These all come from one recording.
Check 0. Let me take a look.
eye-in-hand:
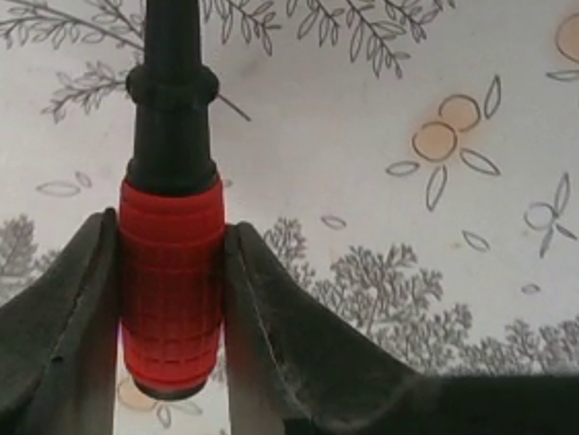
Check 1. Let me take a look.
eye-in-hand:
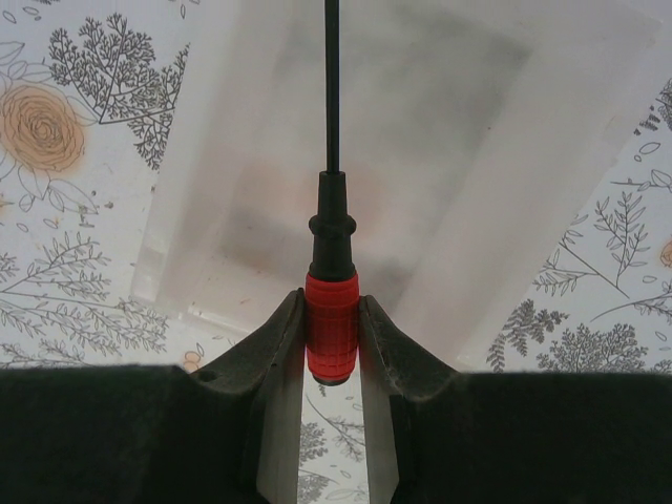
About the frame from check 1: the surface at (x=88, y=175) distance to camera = 20.1 centimeters.
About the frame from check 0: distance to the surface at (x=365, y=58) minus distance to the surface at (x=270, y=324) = 7.4 centimeters.
